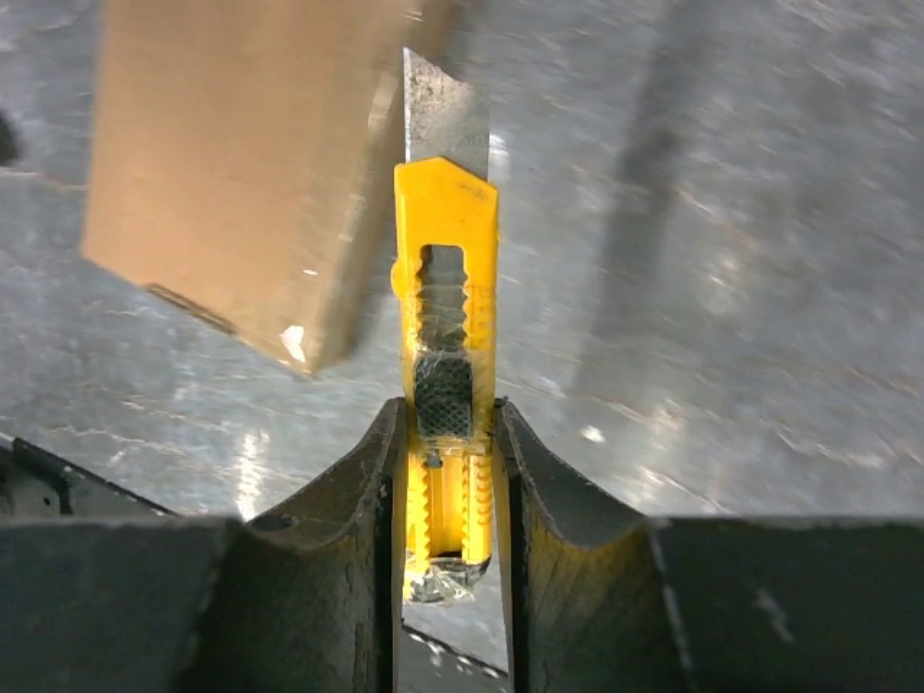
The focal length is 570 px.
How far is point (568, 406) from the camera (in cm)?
24.2
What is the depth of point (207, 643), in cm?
3.4
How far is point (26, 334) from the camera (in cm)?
34.1
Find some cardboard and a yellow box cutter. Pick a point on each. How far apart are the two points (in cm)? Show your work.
Cardboard: at (249, 137), depth ≈ 21.6 cm
Yellow box cutter: at (443, 273), depth ≈ 12.6 cm
Offset in the image plane ≈ 10.1 cm
Depth offset = 21.6 − 12.6 = 9.0 cm
Straight-line distance = √(offset in the image plane² + depth offset²) = √(10.1² + 9.0²) = 13.5 cm
